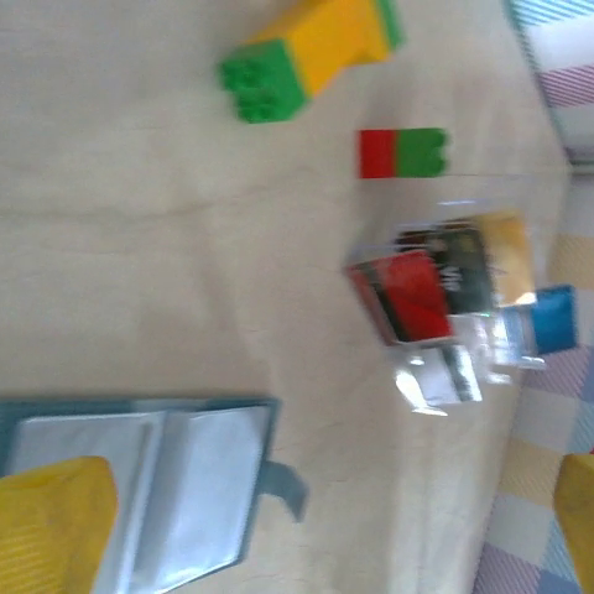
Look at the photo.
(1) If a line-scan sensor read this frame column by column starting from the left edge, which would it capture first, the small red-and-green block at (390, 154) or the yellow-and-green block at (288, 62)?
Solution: the yellow-and-green block
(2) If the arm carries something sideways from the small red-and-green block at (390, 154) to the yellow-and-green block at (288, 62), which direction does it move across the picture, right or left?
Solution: left
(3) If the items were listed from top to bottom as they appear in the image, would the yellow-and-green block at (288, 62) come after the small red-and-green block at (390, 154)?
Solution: no
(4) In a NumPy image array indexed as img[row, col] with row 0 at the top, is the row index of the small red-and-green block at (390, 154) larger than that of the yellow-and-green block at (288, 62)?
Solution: yes
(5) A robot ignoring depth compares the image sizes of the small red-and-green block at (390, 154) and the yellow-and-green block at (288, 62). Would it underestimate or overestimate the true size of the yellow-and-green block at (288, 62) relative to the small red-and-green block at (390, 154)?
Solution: overestimate
